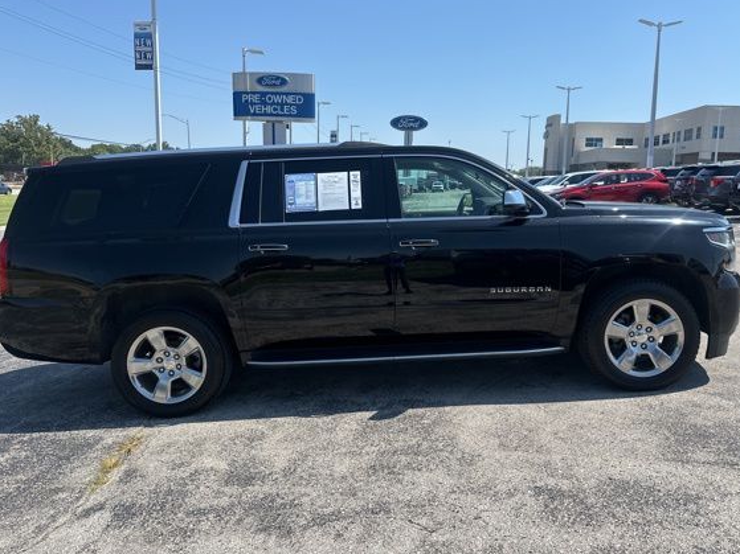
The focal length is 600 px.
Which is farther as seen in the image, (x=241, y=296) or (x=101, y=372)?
(x=101, y=372)

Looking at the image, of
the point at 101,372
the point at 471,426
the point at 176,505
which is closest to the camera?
the point at 176,505

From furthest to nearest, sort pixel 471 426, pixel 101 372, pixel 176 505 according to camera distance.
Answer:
pixel 101 372
pixel 471 426
pixel 176 505

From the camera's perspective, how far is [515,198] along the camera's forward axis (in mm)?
4170

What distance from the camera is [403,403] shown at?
14.5ft

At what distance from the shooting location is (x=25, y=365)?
5.69m

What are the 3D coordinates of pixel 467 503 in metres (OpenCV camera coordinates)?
(0.50, 1.16, 3.11)

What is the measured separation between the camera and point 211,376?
4301mm

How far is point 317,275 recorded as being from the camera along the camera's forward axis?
4.22 meters

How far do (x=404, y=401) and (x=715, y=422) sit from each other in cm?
208

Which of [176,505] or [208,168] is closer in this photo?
[176,505]

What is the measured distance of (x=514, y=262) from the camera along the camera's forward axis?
432 centimetres

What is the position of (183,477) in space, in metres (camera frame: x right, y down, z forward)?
(-1.07, 1.15, 3.48)

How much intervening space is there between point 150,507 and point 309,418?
1.29 metres

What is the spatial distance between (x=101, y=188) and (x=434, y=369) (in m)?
2.96

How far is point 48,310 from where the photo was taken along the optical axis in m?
4.26

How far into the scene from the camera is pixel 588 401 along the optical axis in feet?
14.3

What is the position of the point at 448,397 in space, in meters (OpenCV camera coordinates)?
(0.58, 0.90, 4.52)

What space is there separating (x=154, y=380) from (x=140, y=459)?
748 mm

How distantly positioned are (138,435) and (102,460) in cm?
35

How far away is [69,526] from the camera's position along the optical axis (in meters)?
3.05

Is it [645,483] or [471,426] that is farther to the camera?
[471,426]

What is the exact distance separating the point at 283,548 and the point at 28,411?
9.13 feet
